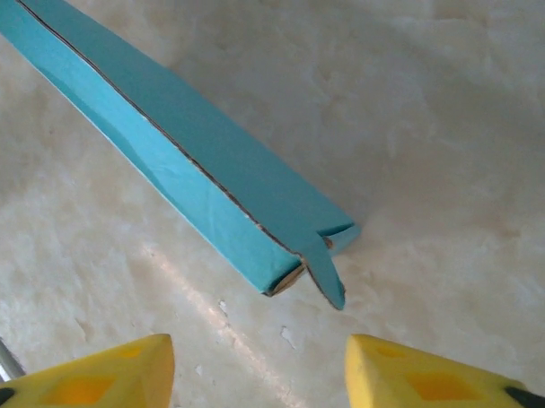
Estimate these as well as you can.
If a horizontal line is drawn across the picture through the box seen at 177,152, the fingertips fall below it.
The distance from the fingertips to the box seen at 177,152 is 7.3 cm.
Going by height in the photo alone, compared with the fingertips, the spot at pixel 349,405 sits lower.
